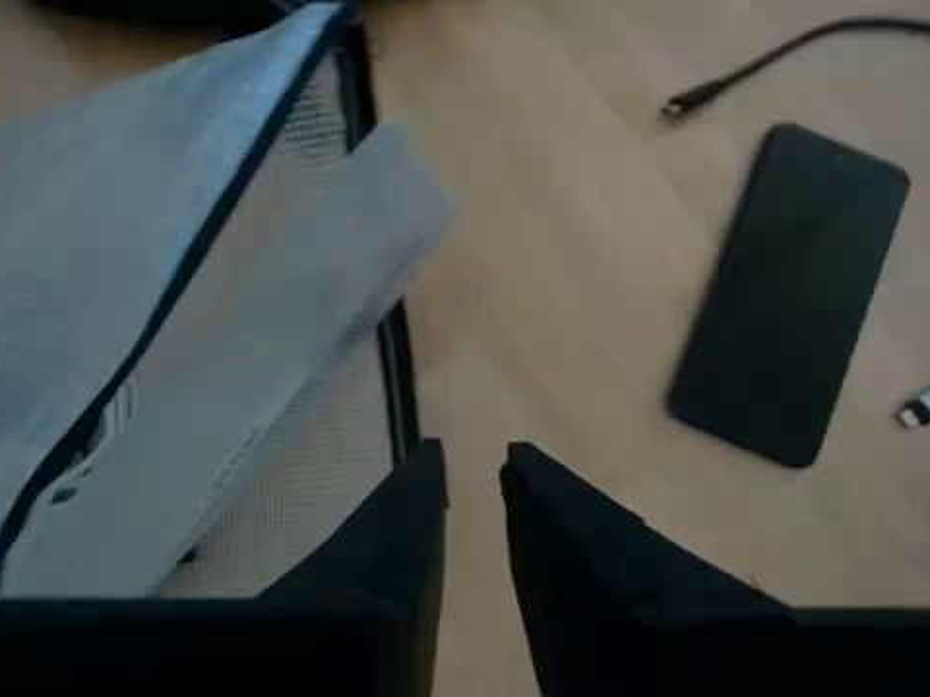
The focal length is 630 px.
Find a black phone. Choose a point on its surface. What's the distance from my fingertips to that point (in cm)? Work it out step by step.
Where the fingertips would meet: pixel (475, 459), depth ~ 10.9 cm
Black phone: pixel (793, 291), depth ~ 31.3 cm
Forward = object depth - fingertip depth = 31.3 - 10.9 = 20.4 cm
Right of the fingertips ~ 17.9 cm
Down from the fingertips ~ -4.9 cm
Total distance = sqrt(forward**2 + right**2 + down**2) = sqrt(20.4**2 + 17.9**2 + (-4.9)**2) = 27.6 cm
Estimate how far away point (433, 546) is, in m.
0.069
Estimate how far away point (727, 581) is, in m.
0.060
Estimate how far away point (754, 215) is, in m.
0.318
